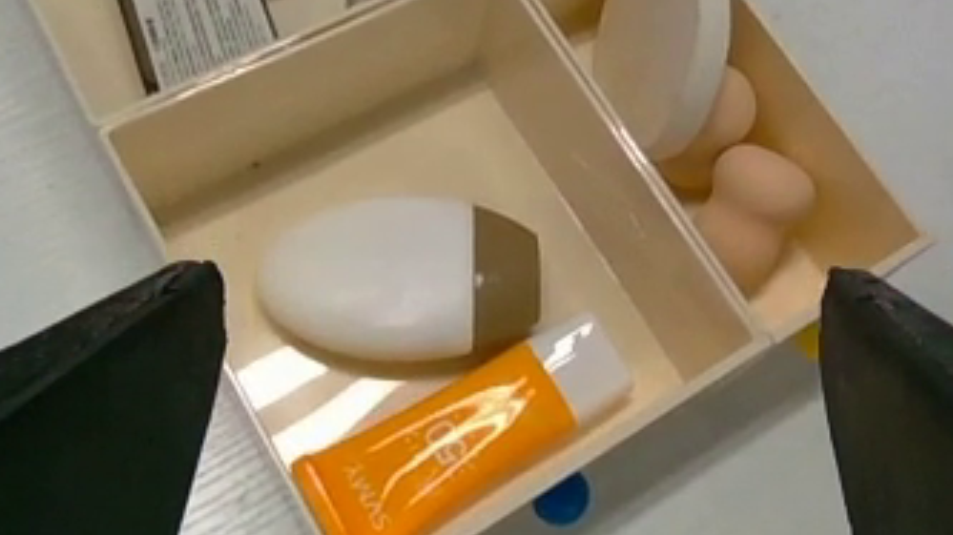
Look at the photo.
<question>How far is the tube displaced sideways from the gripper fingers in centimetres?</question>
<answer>4.8 to the left</answer>
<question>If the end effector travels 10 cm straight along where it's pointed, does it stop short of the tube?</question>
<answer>nope</answer>
